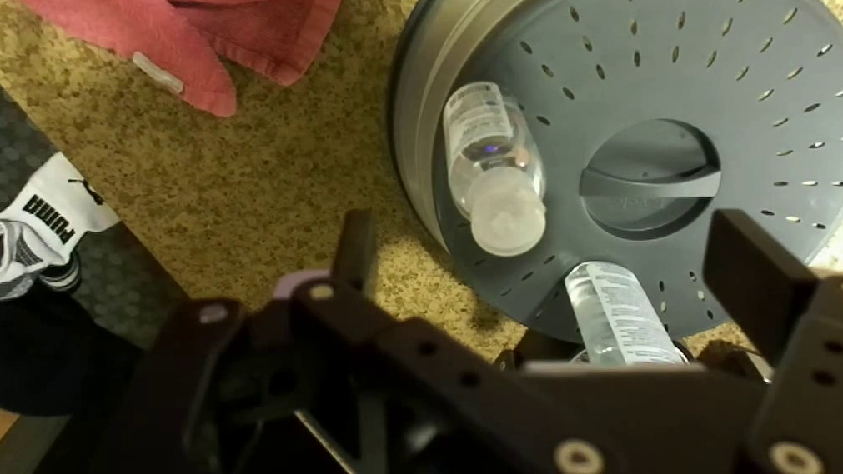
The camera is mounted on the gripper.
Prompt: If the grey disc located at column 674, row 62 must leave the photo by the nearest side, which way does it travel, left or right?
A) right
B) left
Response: A

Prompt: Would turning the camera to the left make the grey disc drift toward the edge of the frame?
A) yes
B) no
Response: A

